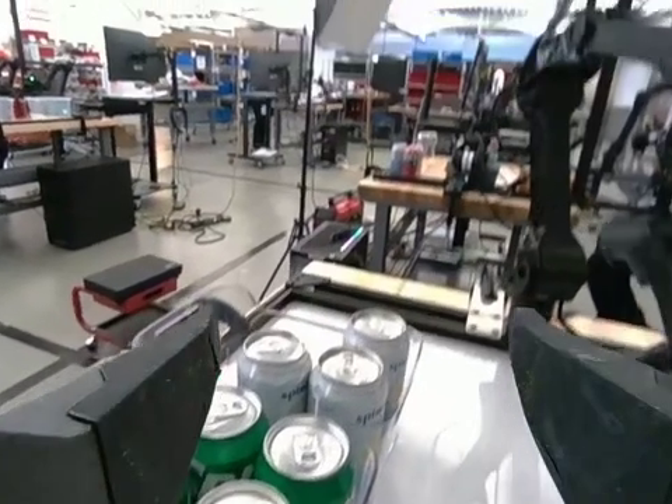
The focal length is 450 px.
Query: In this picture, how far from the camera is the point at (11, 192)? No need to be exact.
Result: About 351cm from the camera.
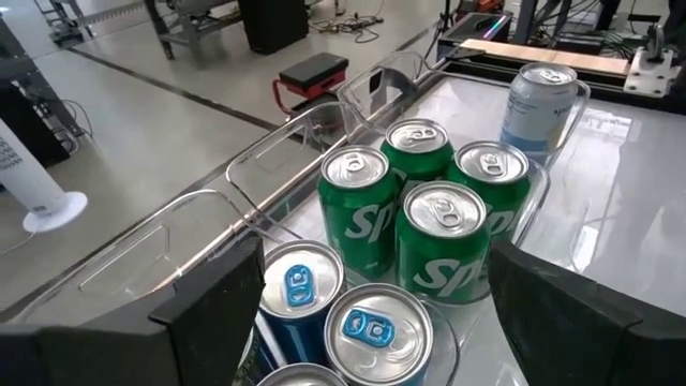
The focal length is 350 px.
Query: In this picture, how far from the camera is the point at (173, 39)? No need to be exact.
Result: About 336cm from the camera.
